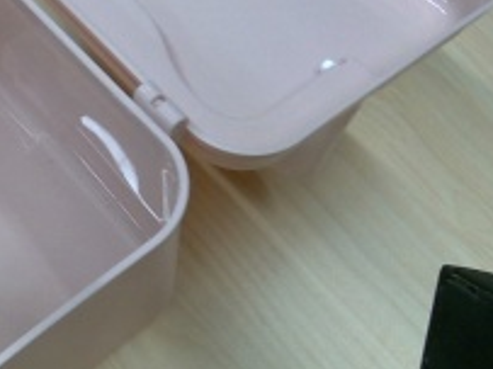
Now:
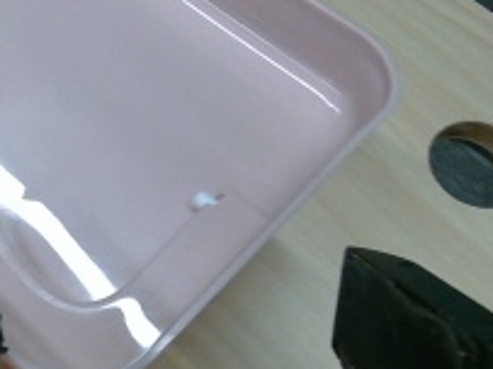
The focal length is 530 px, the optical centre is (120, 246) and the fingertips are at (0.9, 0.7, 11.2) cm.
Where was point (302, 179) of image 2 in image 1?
[409, 57]
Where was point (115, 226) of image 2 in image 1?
[255, 76]
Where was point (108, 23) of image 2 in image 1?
out of view
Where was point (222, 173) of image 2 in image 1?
[342, 47]
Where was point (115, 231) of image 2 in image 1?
[255, 80]
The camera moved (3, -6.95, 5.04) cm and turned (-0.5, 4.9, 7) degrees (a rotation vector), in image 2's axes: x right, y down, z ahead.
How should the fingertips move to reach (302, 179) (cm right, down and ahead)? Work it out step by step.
Same point in image 1: (409, 57)
Lens distortion: small
With the camera's turn undone = (409, 57) rotated by (0.5, -4.9, -7) degrees = (330, 29)
Parallax in y = 29 − 179 = -150 px
Pixels from centre = 29 − 246 = -217 px
Depth = (focal length × move down − pixels from centre × move ahead) / parallax = (530 × (-6.95) − (-217) × 5.04) / (-150) = (-3683.5 − (-1093.68)) / (-150) = -2589.82 / (-150) = 17.3 cm
Right of the camera = (x − centre x) × depth / focal length = (302 − 120) × 17.3 / 530 = 5.9 cm
Down from the camera = (y − centre y) × depth / focal length = (179 − 246) × 17.3 / 530 = -2.2 cm
Offset = (right, down, depth) − fingertips = (5.9, -2.2, 17.3) − (0.9, 0.7, 11.2) = (5.0, -2.9, 6.1) cm
Would the fingertips close on that exact spot? no
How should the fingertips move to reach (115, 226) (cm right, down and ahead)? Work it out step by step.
Same point in image 1: (255, 76)
Lens distortion: small
With the camera's turn undone = (255, 76) rotated by (0.5, -4.9, -7) degrees = (187, 61)
Parallax in y = 61 − 226 = -165 px
Pixels from centre = 61 − 246 = -185 px
Depth = (focal length × move down − pixels from centre × move ahead) / parallax = (530 × (-6.95) − (-185) × 5.04) / (-165) = (-3683.5 − (-932.4)) / (-165) = -2751.1 / (-165) = 16.7 cm
Right of the camera = (x − centre x) × depth / focal length = (115 − 120) × 16.7 / 530 = -0.2 cm
Down from the camera = (y − centre y) × depth / focal length = (226 − 246) × 16.7 / 530 = -0.6 cm
Offset = (right, down, depth) − fingertips = (-0.2, -0.6, 16.7) − (0.9, 0.7, 11.2) = (-1.1, -1.3, 5.5) cm
Would the fingertips close on that exact spot? no
